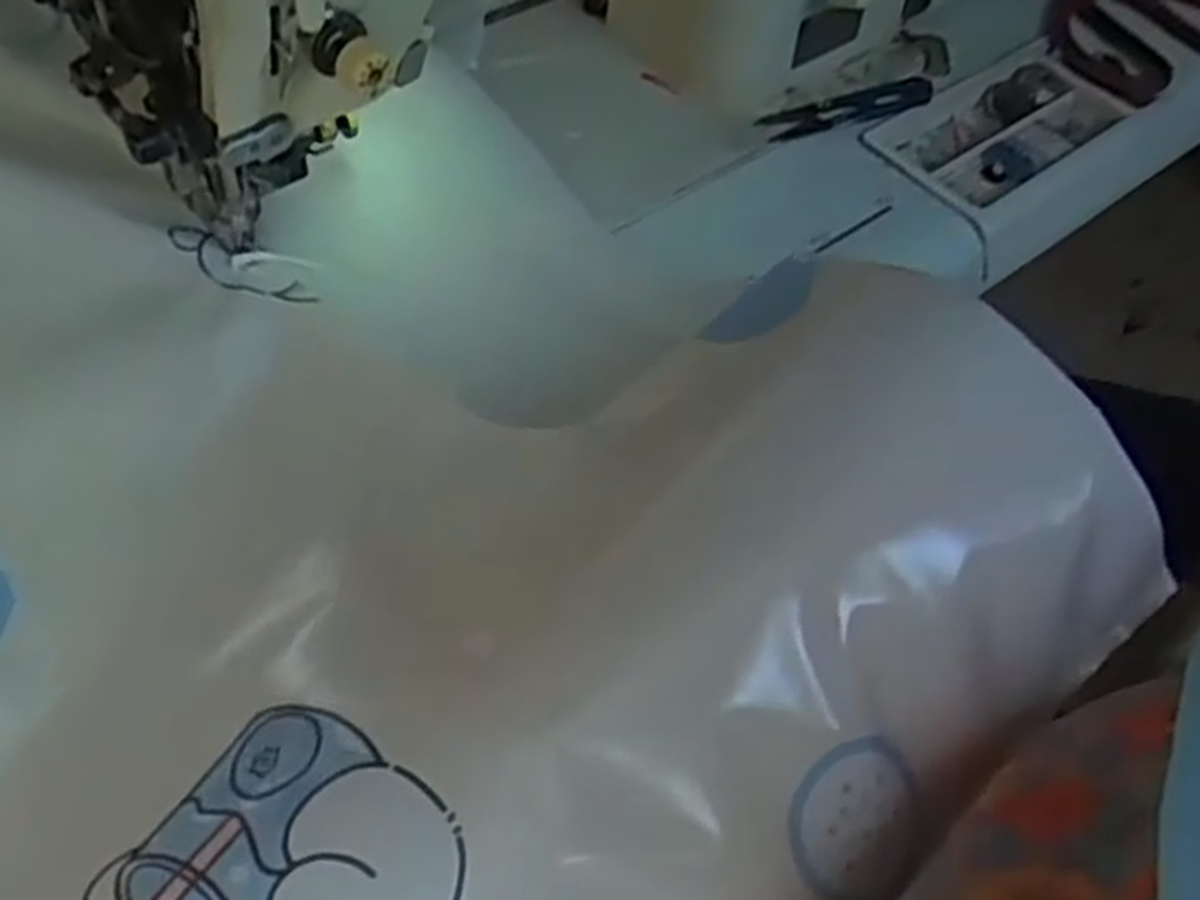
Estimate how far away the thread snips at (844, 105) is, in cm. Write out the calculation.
Opposite edges: (757, 126), (931, 82)
Physical size ≈ 10.1 cm
Size in pixels = √((931 − 757)² + (126 − 82)²) = 179 px
Focal length ≈ 1160 px
Distance from the camera = focal length × physical size / size in pixels = 1160 × 10.1 / 179 = 65.5 cm
